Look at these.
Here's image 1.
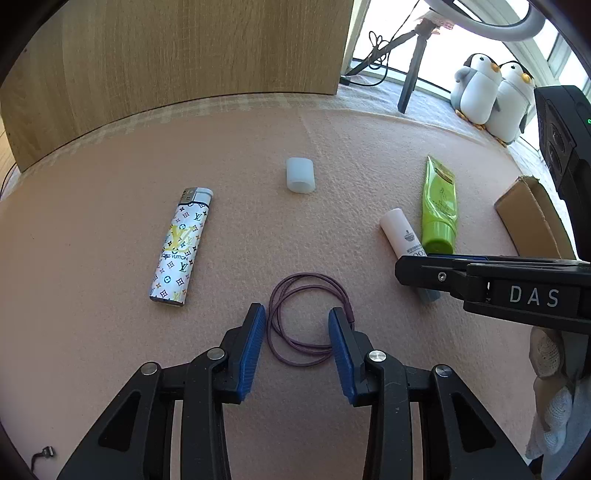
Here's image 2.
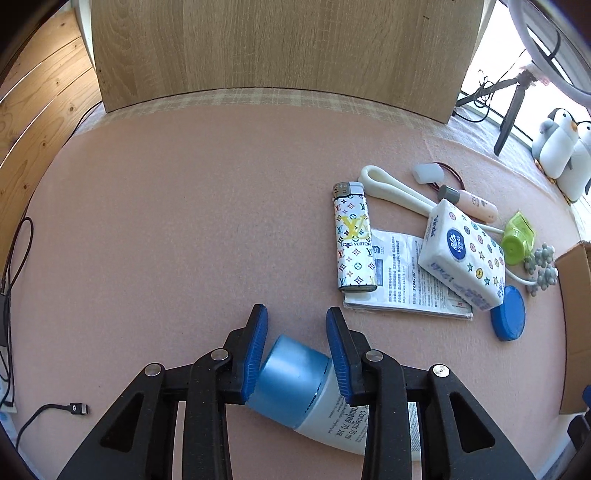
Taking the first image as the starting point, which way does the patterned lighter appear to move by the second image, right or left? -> Right.
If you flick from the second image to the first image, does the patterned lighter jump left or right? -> Left.
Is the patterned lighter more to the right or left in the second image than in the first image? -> Right.
